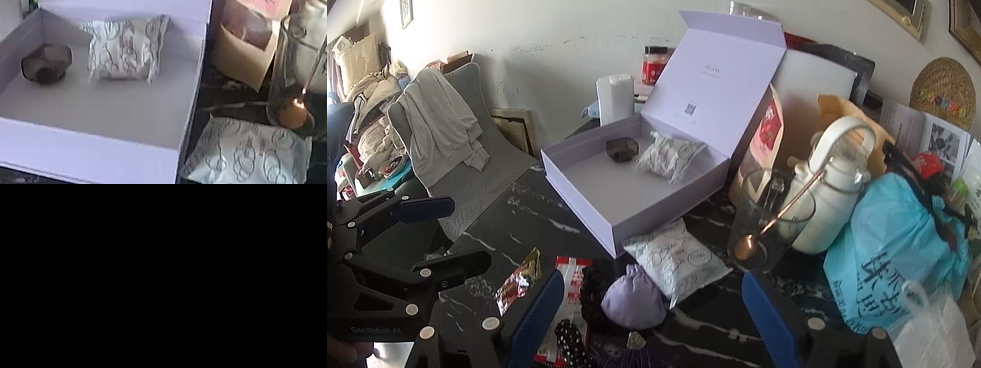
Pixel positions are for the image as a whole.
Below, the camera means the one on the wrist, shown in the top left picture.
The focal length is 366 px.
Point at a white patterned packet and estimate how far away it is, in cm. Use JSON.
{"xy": [123, 47], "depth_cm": 39.2}
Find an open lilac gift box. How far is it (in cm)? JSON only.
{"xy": [1, 122], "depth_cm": 29.1}
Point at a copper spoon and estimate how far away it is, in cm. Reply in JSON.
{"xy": [293, 112], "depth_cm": 34.2}
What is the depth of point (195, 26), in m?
0.43
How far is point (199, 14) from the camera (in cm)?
42.1
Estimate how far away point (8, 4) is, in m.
0.43
